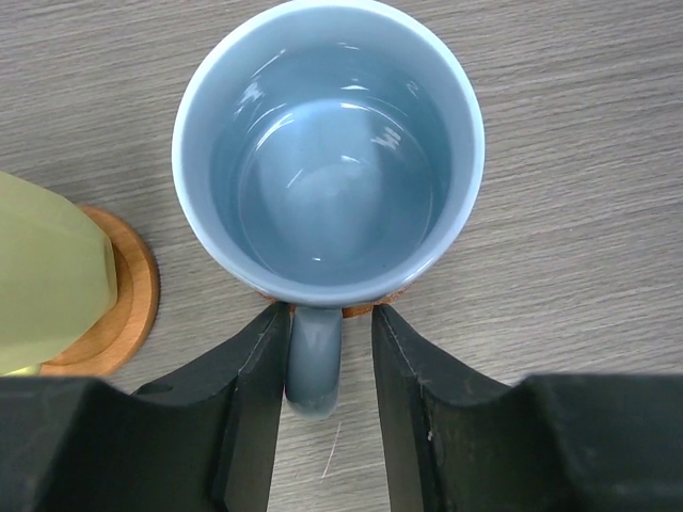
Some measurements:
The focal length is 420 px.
Please report the left/right offset of the coaster at pixel <114, 338> from the gripper.
Answer: Around 106 millimetres left.
How far does the hand need to go straight ahead to be even with the coaster at pixel <114, 338>?
Answer: I'd say 19 millimetres.
